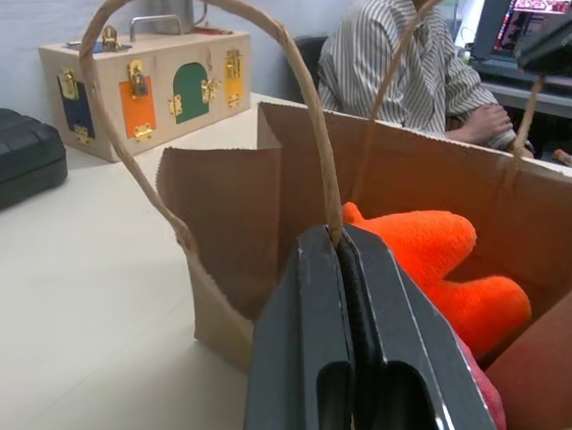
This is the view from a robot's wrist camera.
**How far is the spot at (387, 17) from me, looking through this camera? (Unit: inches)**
Around 37.7 in.

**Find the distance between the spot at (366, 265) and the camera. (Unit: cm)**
Around 7.3 cm.

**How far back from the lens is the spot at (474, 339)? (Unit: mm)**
Around 205 mm.

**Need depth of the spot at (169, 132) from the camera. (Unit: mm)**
Around 645 mm.

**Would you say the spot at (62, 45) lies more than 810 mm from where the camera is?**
No.

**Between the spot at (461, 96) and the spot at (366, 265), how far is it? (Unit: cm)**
Around 111.5 cm.

